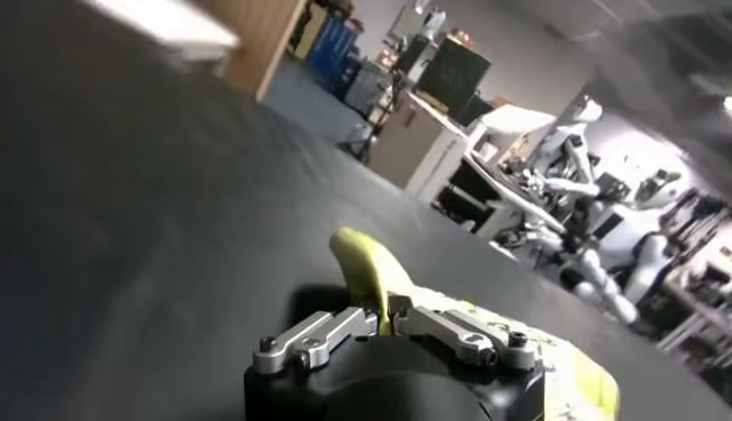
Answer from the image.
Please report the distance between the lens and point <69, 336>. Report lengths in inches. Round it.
Close to 6 in.
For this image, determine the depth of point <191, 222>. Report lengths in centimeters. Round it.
It's about 27 cm away.
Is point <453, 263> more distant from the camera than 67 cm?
nope
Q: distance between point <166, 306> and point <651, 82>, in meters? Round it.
Around 6.36 m.
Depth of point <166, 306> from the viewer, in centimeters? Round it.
Somewhere near 20 cm.
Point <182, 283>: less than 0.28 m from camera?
yep
